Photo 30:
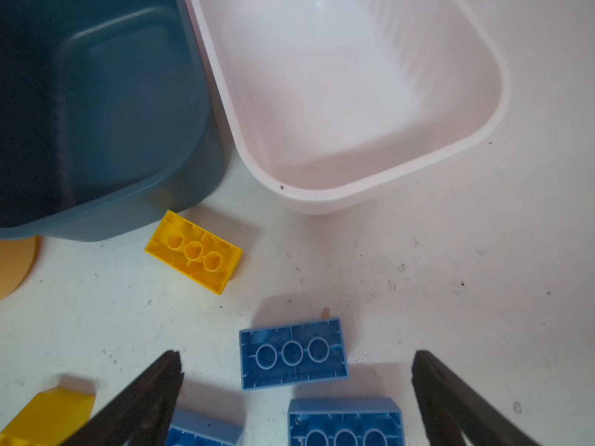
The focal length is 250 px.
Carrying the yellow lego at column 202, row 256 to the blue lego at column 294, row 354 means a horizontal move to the right in the frame.
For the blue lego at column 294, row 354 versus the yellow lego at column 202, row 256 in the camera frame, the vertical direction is down.
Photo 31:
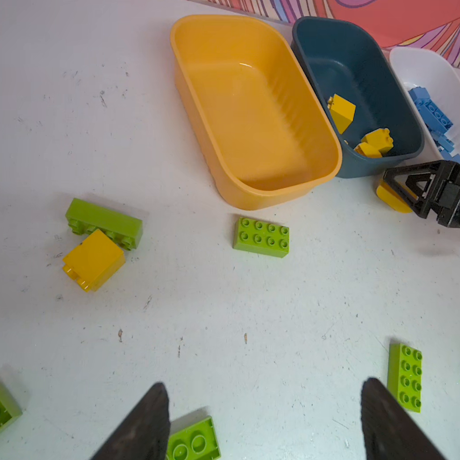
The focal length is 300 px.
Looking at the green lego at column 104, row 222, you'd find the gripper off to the right in this shot.
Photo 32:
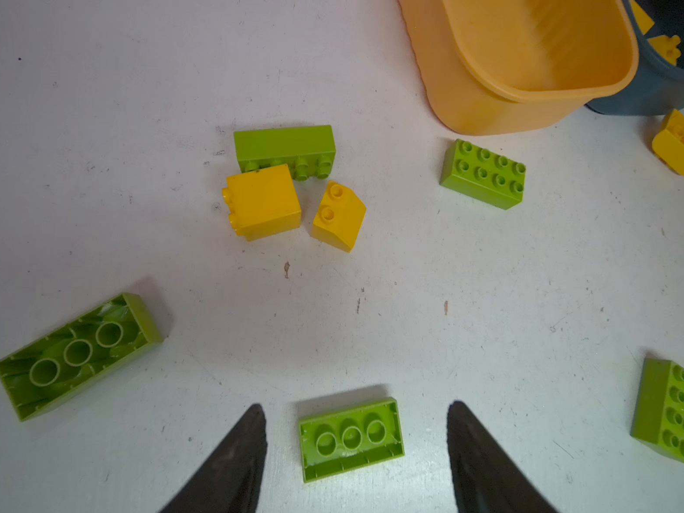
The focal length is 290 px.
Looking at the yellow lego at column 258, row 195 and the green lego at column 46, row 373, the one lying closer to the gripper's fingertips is the yellow lego.
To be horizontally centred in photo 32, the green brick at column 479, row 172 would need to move left.
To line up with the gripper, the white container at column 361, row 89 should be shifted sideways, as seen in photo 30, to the left.
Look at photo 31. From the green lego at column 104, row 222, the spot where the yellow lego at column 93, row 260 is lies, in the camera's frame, 0.1 inches to the left, 1.3 inches down and 0.6 inches back.
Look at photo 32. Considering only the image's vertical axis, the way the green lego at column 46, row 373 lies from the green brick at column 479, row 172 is down.
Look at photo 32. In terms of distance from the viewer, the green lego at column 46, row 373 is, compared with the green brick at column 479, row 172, closer.
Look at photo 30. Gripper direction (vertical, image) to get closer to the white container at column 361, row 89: up.
